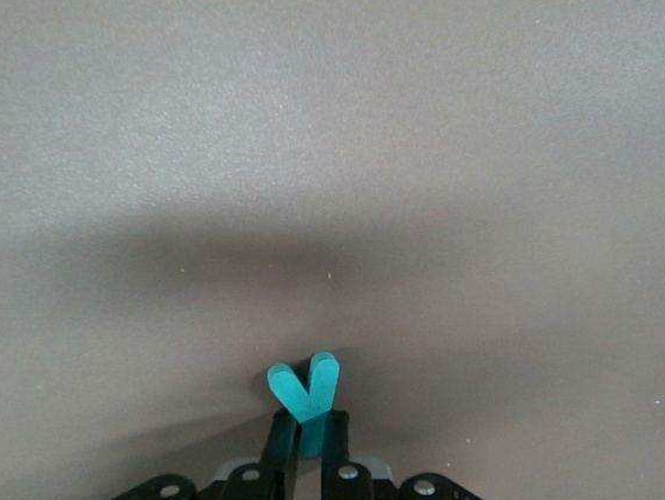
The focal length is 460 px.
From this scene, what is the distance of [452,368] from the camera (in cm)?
16.7

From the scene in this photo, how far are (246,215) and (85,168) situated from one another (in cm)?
4.9

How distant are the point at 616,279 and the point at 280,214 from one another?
13.5 centimetres

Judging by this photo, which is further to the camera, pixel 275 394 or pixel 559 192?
pixel 559 192

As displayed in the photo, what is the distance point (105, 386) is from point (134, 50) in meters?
0.10

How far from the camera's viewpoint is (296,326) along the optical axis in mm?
154

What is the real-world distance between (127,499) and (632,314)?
0.19 meters

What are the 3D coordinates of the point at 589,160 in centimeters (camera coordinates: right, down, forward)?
(9.7, -3.4, 17.0)

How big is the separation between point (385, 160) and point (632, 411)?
0.15 m

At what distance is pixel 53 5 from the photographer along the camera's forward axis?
0.429ft

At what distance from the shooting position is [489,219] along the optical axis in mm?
164

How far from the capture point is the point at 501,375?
172mm

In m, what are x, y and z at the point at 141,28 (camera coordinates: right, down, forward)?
(-0.056, -0.065, 0.136)

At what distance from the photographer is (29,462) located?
141 millimetres

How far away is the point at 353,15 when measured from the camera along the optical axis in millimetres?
148

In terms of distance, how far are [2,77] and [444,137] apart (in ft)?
0.44

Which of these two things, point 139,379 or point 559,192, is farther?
point 559,192

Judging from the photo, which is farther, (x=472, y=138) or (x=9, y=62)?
(x=472, y=138)

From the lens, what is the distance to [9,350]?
13.7cm

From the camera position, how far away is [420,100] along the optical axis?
6.09 inches

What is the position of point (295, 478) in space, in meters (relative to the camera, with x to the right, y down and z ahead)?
(-0.013, 0.079, 0.154)
